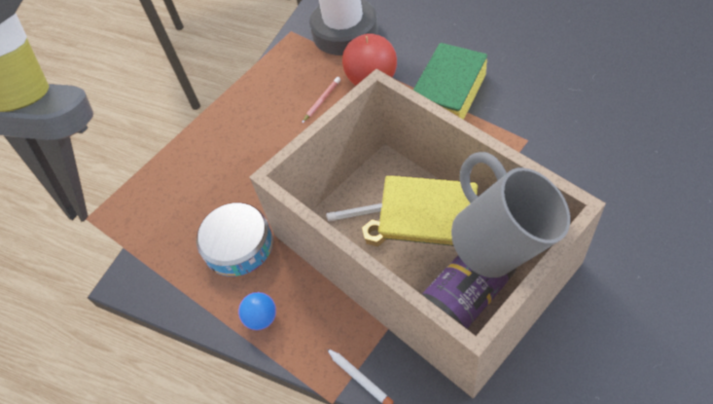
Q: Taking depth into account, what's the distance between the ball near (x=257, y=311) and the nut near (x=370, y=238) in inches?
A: 6.0
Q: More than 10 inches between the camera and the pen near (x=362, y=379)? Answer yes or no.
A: Yes
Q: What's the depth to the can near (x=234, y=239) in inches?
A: 28.5
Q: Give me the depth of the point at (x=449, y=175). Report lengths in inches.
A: 29.6
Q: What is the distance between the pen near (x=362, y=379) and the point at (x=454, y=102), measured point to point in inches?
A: 14.4
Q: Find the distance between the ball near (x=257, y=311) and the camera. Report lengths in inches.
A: 26.2
